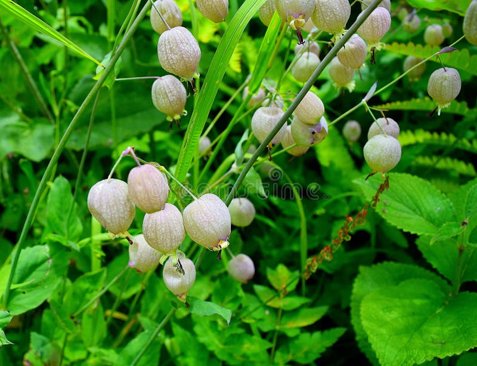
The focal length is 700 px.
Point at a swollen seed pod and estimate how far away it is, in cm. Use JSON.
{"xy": [112, 206], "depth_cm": 17.2}
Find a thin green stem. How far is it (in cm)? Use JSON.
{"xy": [153, 336], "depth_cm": 20.6}
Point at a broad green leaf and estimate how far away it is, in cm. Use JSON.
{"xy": [377, 282], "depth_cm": 26.0}
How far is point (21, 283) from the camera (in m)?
0.22
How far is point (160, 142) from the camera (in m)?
0.33
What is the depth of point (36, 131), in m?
0.31
